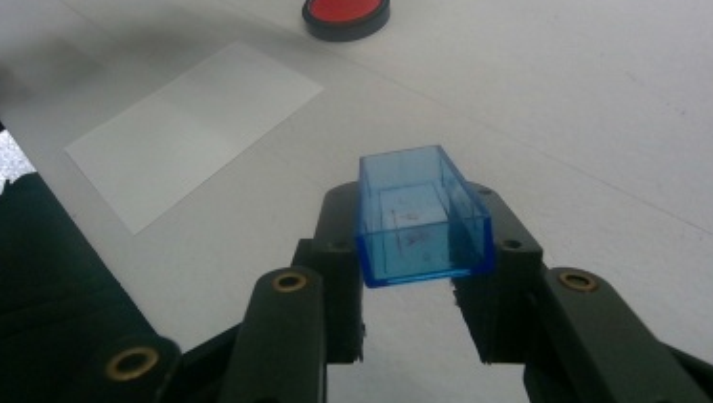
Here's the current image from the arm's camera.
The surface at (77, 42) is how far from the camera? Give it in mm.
It's about 367 millimetres away.
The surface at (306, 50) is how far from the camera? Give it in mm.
It's about 310 millimetres away.
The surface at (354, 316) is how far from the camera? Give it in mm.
It's about 79 millimetres away.
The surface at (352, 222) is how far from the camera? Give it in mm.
It's about 90 millimetres away.
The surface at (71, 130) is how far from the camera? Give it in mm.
It's about 298 millimetres away.
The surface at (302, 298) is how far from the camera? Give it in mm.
It's about 68 millimetres away.
